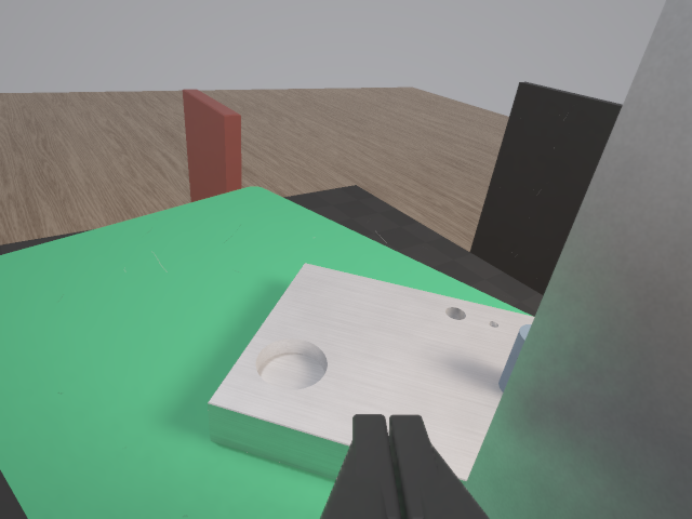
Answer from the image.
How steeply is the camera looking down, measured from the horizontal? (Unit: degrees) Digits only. 31
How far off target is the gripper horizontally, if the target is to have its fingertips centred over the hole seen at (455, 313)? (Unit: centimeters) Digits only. 18.0
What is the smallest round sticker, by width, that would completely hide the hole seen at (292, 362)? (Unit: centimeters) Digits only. 4.0
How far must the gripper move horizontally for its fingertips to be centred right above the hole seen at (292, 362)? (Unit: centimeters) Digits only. 10.9
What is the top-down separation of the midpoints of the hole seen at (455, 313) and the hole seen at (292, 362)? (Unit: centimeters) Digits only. 12.4
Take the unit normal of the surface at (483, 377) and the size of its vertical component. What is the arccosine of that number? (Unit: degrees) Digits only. 0
